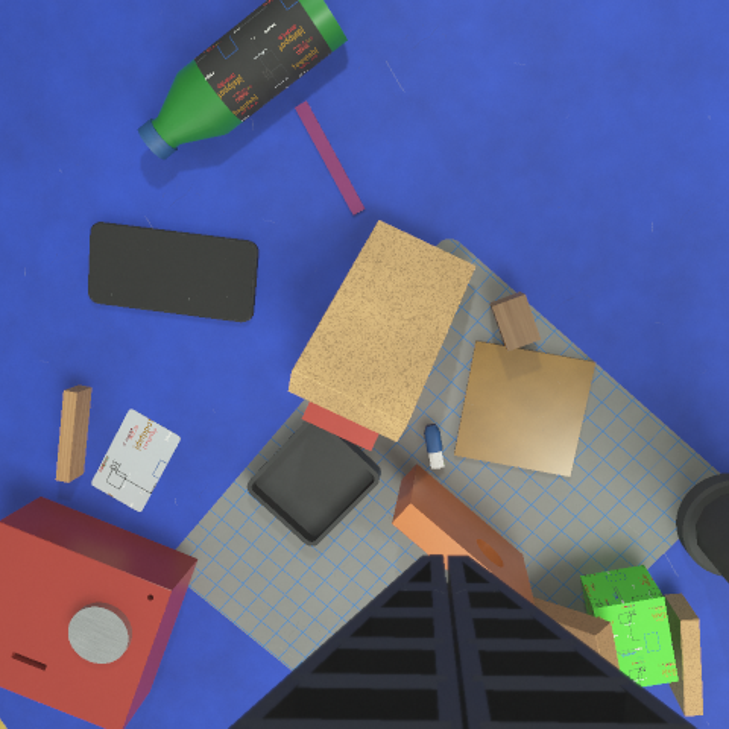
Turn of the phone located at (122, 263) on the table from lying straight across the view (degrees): 6
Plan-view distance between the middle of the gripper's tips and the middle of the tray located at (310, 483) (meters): 0.177
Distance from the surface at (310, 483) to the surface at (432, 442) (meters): 0.119
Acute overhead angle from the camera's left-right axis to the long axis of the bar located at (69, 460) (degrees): 81
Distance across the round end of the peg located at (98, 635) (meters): 0.053
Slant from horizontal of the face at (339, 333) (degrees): 42
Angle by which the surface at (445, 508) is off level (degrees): 90
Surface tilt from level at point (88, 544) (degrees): 90
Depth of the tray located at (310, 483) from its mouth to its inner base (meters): 0.013
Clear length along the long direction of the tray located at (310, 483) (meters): 0.087
